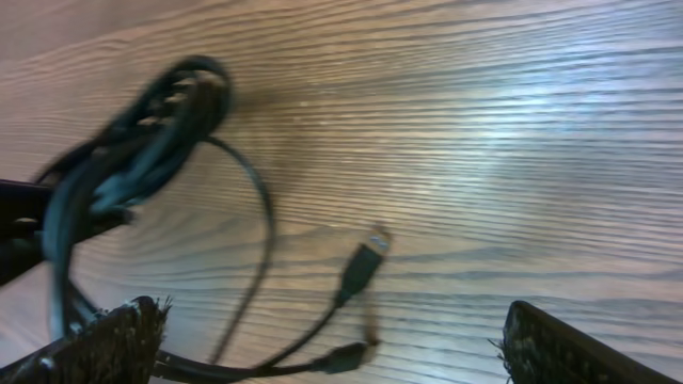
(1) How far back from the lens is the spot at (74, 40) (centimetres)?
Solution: 35.4 centimetres
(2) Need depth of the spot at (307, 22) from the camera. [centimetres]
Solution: 21.9 centimetres
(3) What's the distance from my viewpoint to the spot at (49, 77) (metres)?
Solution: 0.382 metres
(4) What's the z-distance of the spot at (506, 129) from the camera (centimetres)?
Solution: 16.9 centimetres
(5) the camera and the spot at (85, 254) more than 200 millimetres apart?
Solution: yes
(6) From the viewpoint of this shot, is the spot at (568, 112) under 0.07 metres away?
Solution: no
